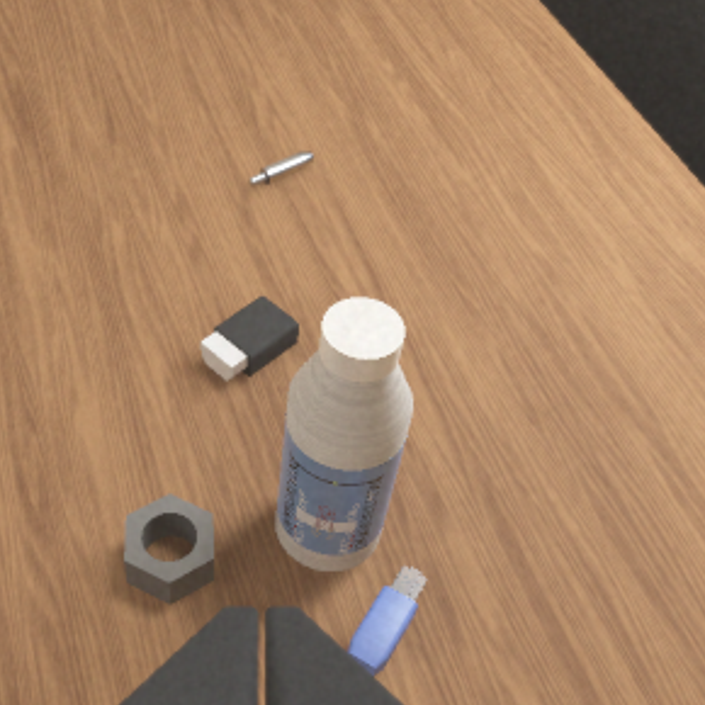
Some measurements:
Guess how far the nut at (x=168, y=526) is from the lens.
0.440 metres
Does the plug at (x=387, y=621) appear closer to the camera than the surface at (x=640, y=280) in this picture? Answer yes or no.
yes
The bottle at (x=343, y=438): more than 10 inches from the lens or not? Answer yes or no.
yes
